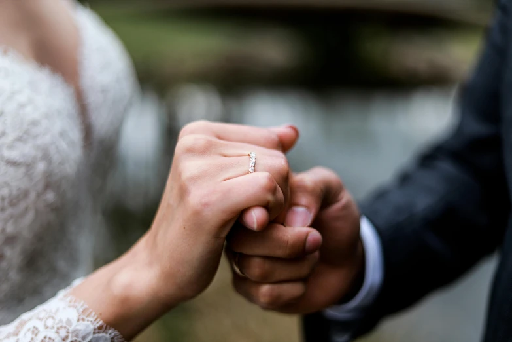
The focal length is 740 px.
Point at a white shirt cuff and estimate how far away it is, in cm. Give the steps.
Pixel: (369, 278)
Opposite edges: (350, 320), (375, 228)
Apparent span = sqrt((375 - 350)**2 + (320 - 228)**2) = 95 px
Actual span ~ 7.0 cm
Distance from the camera = focal length * actual span / apparent span = 740 * 7.0 / 95 = 54.5 cm
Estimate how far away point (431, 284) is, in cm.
57.5
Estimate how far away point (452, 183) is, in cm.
57.9
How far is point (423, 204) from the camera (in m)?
0.570
